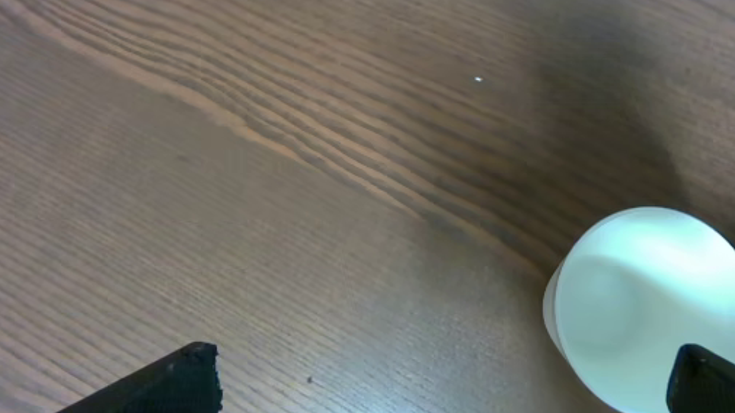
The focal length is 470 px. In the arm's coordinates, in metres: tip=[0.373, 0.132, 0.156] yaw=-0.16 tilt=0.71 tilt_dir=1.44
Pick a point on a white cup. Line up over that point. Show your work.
White cup: pixel (652, 291)
Spot straight below the gripper: (441, 340)
Gap right in the picture ≈ 0.111 m
Gap up in the picture ≈ 0.026 m
Picture right, in the arm's axes = (cos(yaw), sin(yaw)) = (cos(-0.16), sin(-0.16)) = (0.987, -0.159)
Picture up, in the arm's axes = (-sin(yaw), cos(yaw)) = (0.159, 0.987)
Move = gap right × picture right + gap up × picture up = 0.111 × (0.987, -0.159) + 0.026 × (0.159, 0.987) = (0.114, 0.008) m
Target = tip + move = (0.373, 0.132) + (0.114, 0.008) = (0.487, 0.140) m
Distance to move = √(0.114² + 0.008²) = 0.114 m
Lined up before the move (within 0.02 m)? 0.114 ≥ 0.02, so no
